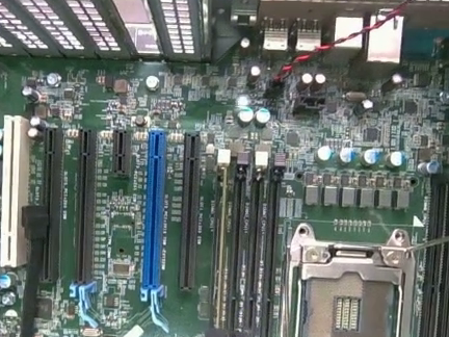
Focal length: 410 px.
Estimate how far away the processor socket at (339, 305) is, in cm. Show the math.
Physical span: about 7.7 cm
Edges: (283, 302), (412, 309)
Apparent span = sqrt((412 - 283)^2 + (309 - 302)^2) = 129 px
Depth = focal length * physical span / apparent span = 410 * 7.7 / 129 = 24.5 cm
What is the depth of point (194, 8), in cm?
17.5
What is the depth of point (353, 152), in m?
0.235
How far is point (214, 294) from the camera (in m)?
0.245
